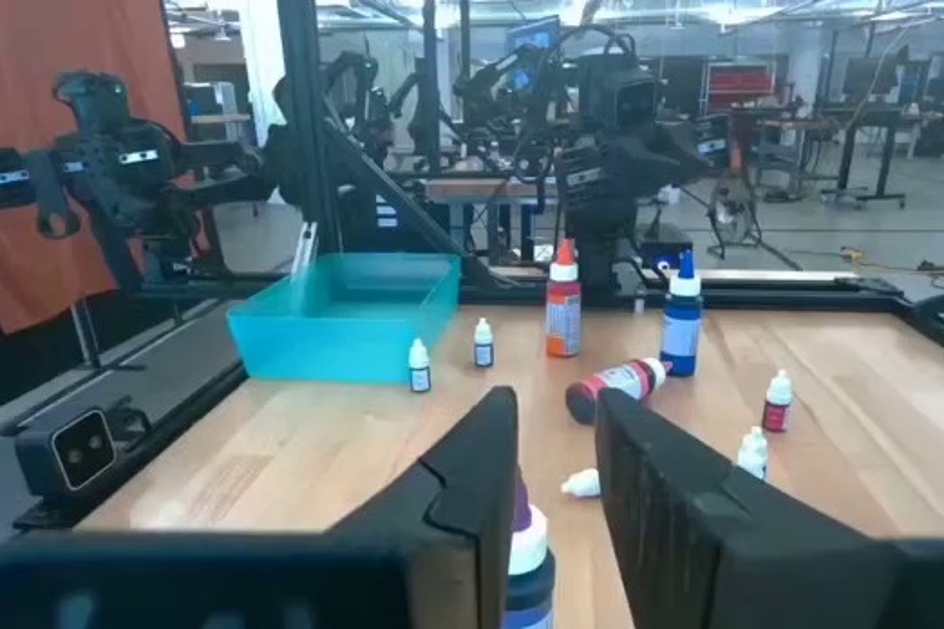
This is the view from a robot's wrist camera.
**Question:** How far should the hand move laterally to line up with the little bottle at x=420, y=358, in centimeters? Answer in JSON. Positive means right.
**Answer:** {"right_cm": -8.9}

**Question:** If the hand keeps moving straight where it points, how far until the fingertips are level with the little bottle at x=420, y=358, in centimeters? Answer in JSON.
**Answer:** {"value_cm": 39.3}

